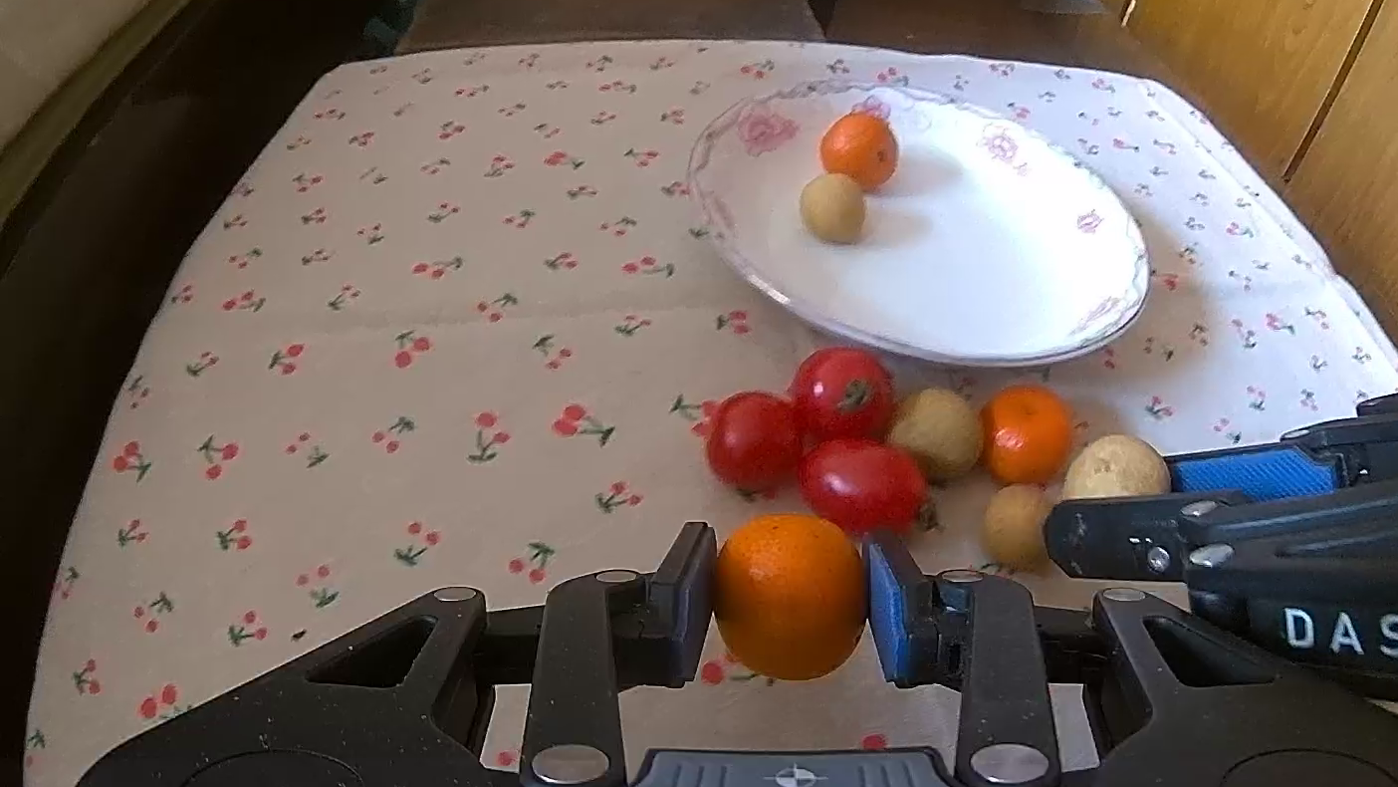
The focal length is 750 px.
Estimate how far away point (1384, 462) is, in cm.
13.2
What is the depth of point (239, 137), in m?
0.334
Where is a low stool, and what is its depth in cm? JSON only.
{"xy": [607, 7], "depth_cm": 44.5}
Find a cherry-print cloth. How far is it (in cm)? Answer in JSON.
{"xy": [448, 295], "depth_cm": 24.9}
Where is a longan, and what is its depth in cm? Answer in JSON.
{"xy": [936, 433], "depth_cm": 21.7}
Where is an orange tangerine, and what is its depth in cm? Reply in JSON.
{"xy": [788, 598], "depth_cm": 13.2}
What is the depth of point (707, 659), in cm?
18.2
